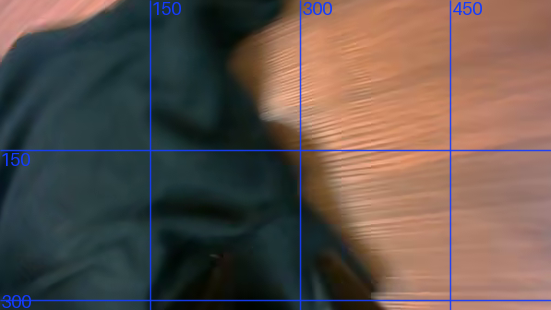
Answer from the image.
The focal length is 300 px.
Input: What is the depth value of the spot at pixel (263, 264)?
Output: Around 20 centimetres.
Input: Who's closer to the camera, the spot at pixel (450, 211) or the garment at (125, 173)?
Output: The spot at pixel (450, 211).
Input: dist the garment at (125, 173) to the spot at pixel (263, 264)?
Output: Around 14 centimetres.
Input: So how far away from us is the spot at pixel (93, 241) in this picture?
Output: Around 26 centimetres.
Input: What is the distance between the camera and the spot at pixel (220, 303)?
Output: Around 8 centimetres.
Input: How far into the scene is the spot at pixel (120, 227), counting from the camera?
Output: Around 25 centimetres.
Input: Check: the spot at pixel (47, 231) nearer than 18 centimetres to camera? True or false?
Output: False.
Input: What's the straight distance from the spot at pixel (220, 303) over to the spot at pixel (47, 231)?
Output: Around 29 centimetres.
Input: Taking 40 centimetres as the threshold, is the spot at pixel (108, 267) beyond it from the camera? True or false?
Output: False.
